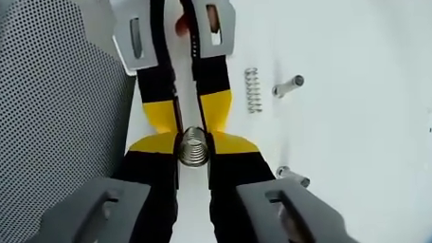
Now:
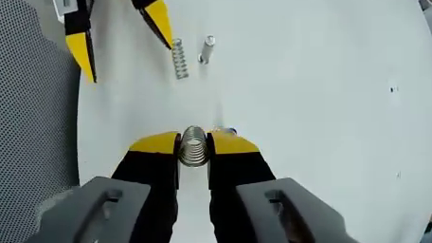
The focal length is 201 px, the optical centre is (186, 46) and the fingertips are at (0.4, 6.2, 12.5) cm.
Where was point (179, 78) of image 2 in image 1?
[251, 112]
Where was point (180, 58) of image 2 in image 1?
[254, 90]
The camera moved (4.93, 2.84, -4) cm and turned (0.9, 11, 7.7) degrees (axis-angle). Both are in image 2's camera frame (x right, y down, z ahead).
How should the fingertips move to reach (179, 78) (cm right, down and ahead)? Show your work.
Match in image 1: (251, 112)
Lens distortion: too large to triangulate
Estimated depth: about 25.6 cm
Right of the camera = (x - centre x) * depth / focal length = (179 - 186) * 25.6 / 201 = -0.9 cm
Down from the camera = (y - centre y) * depth / focal length = (78 - 46) * 25.6 / 201 = 4.1 cm
Offset = (right, down, depth) - fingertips = (-0.9, 4.1, 25.6) - (0.4, 6.2, 12.5) = (-1.3, -2.1, 13.1) cm
Between the fingers? no
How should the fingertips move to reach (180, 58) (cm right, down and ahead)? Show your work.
Match in image 1: (254, 90)
Lens distortion: too large to triangulate
Estimated depth: about 26.4 cm
Right of the camera = (x - centre x) * depth / focal length = (180 - 186) * 26.4 / 201 = -0.8 cm
Down from the camera = (y - centre y) * depth / focal length = (58 - 46) * 26.4 / 201 = 1.6 cm
Offset = (right, down, depth) - fingertips = (-0.8, 1.6, 26.4) - (0.4, 6.2, 12.5) = (-1.2, -4.6, 13.9) cm
Between the fingers? no
